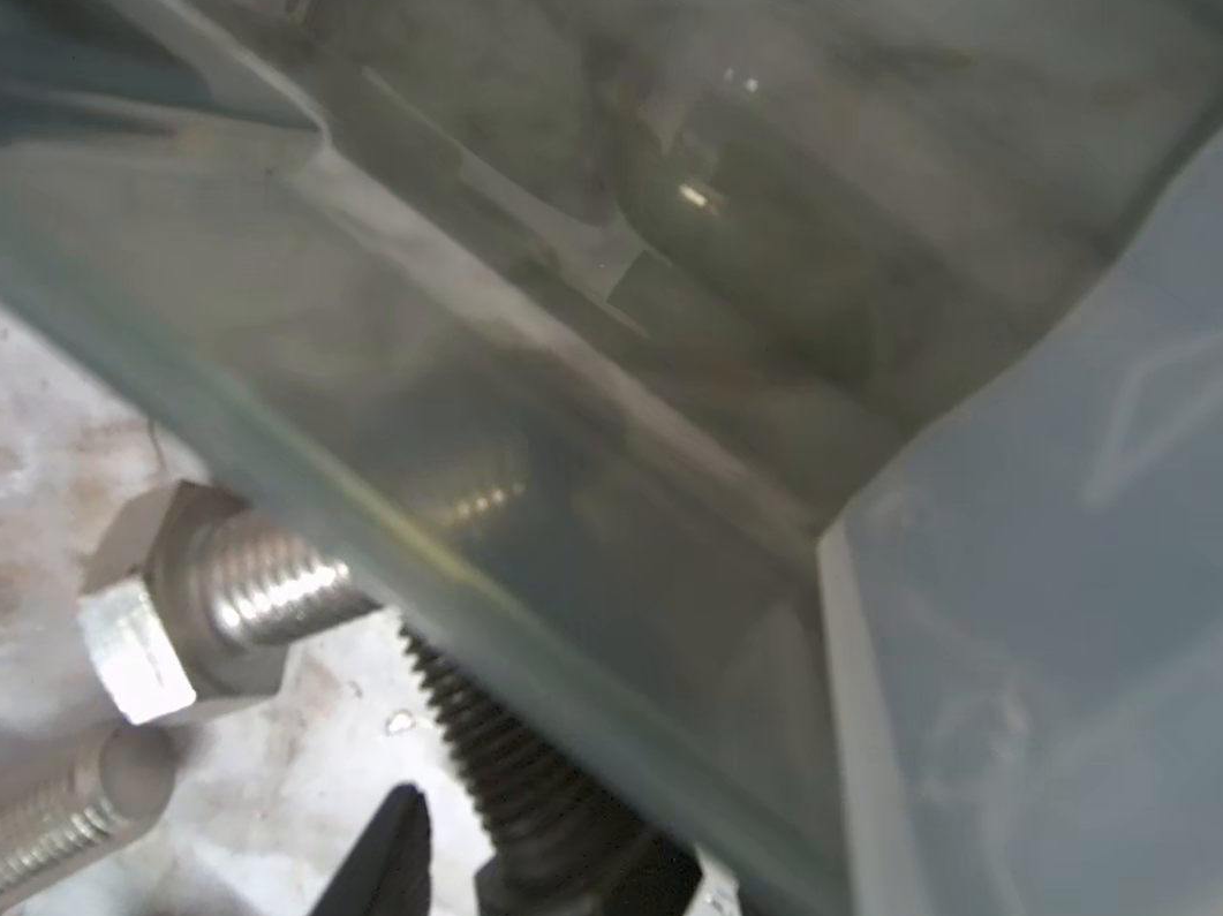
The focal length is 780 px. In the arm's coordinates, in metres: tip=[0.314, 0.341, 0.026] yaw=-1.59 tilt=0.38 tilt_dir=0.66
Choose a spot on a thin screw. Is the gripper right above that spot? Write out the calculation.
Thin screw: pixel (67, 808)
Spot straight below the gripper: (576, 828)
Error right in the image: about -0.069 m
Error up in the image: about -0.004 m
Image right, in the arm's axes = (cos(yaw), sin(yaw)) = (cos(-1.59), sin(-1.59)) = (-0.019, -1.000)
Image up, in the arm's axes = (-sin(yaw), cos(yaw)) = (1.000, -0.019)
Move = error right * image right + error up * image up = -0.069 * (-0.019, -1.000) + (-0.004) * (1.000, -0.019) = (-0.003, 0.069) m
Goal = tip + move = (0.314, 0.341) + (-0.003, 0.069) = (0.311, 0.410) m
Distance to move = sqrt((-0.003)^2 + 0.069^2) = 0.069 m
Lined up (within 0.02 m)? 0.069 >= 0.02, so no
